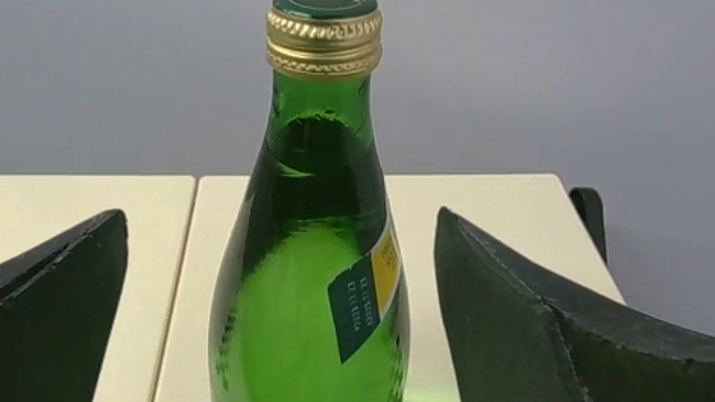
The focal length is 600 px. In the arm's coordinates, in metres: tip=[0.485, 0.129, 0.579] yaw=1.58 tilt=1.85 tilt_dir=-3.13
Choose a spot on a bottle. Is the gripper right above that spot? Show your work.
Bottle: pixel (308, 317)
Where the gripper would land: (278, 275)
Offset right in the picture ≈ 0.008 m
Offset up in the picture ≈ -0.004 m
Picture right, in the arm's axes = (cos(yaw), sin(yaw)) = (cos(1.58), sin(1.58)) = (-0.009, 1.000)
Picture up, in the arm's axes = (-sin(yaw), cos(yaw)) = (-1.000, -0.009)
Move = offset right × picture right + offset up × picture up = 0.008 × (-0.009, 1.000) + (-0.004) × (-1.000, -0.009) = (0.004, 0.008) m
Goal = tip + move = (0.485, 0.129) + (0.004, 0.008) = (0.489, 0.137) m
Length of the move = √(0.004² + 0.008²) = 0.009 m
Lined up (within 0.02 m)? 0.009 < 0.02, so yes
